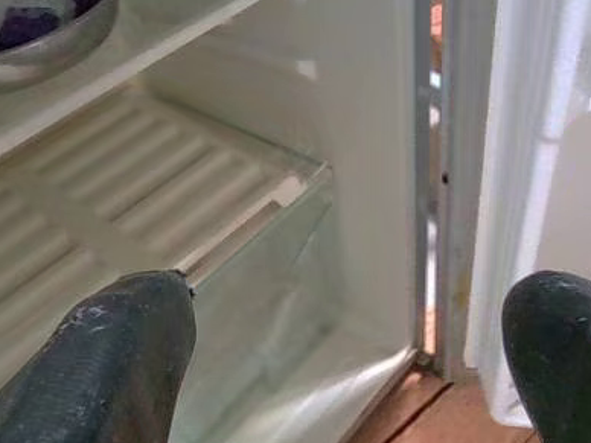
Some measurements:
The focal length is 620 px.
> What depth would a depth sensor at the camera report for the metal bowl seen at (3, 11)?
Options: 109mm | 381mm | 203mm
381mm
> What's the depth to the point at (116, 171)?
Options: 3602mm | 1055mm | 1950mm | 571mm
571mm
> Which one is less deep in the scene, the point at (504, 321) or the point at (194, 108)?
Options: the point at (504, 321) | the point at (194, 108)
the point at (504, 321)
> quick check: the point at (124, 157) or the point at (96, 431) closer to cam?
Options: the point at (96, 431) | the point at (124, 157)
the point at (96, 431)
